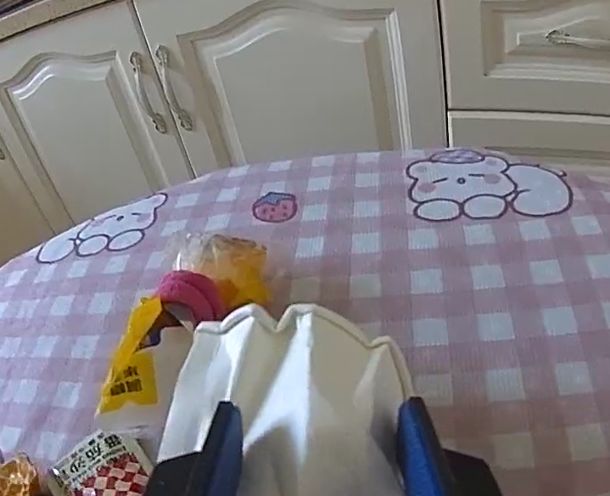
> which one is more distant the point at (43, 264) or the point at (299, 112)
The point at (299, 112).
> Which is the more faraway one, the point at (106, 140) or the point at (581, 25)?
The point at (106, 140).
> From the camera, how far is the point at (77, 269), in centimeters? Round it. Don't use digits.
Twenty-six centimetres.
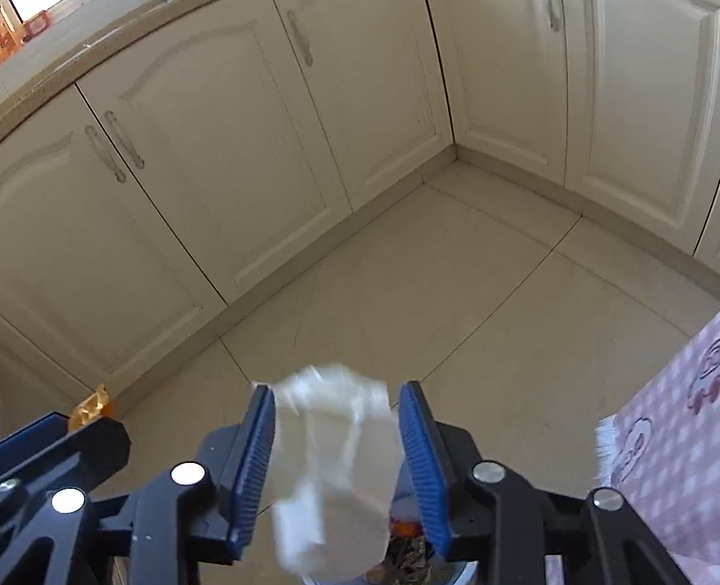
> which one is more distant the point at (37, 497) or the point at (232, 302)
The point at (232, 302).
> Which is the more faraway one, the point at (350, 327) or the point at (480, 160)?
The point at (480, 160).
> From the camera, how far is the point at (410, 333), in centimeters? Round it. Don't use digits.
Ninety-five centimetres.
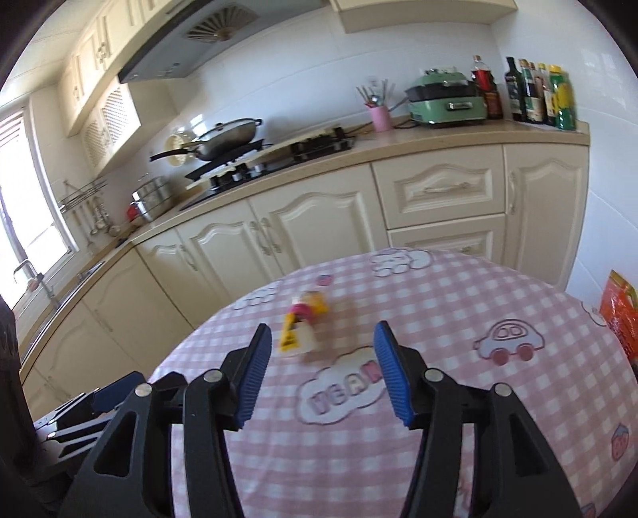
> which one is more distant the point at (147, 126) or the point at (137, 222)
The point at (137, 222).
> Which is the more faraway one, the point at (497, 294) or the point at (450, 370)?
The point at (497, 294).
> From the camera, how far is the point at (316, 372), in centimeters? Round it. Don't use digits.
Twenty-two centimetres.
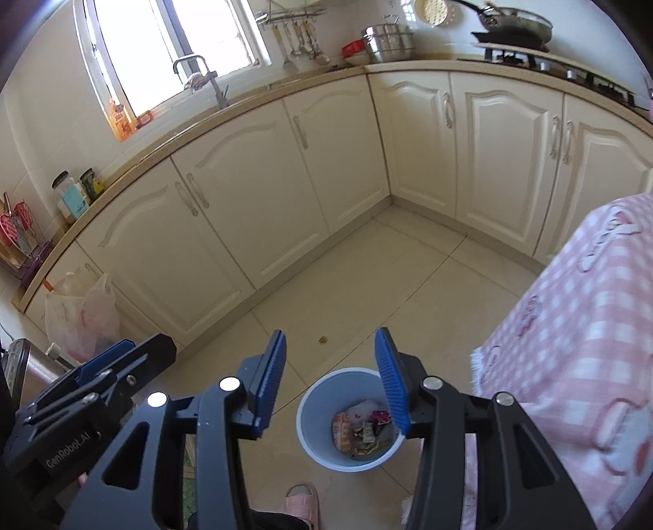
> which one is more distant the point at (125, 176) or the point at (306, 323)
The point at (306, 323).
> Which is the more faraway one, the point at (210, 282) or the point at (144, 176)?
The point at (210, 282).
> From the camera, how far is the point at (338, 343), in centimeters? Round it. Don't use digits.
Ninety centimetres.
